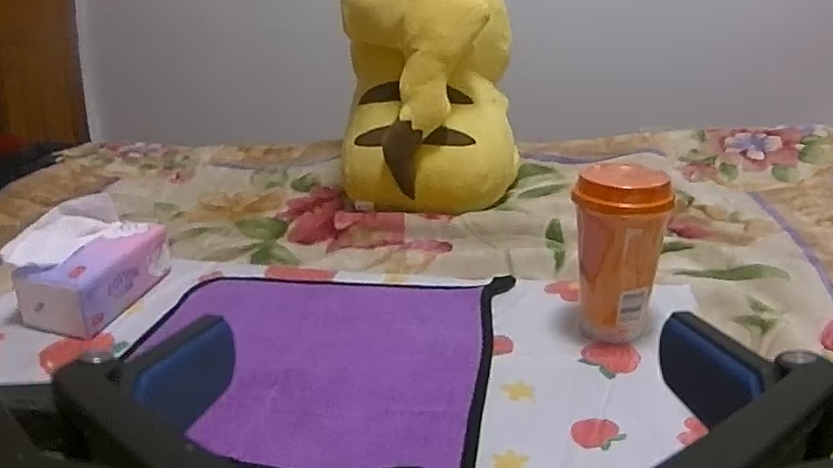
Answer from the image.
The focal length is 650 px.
**Swinging the camera left or right: which one points it more at the orange cup?**
Right

**Drawing a vertical line through the orange cup, how many of the yellow plush toy and the orange cup lie strictly to its left in the picture: none or one?**
One

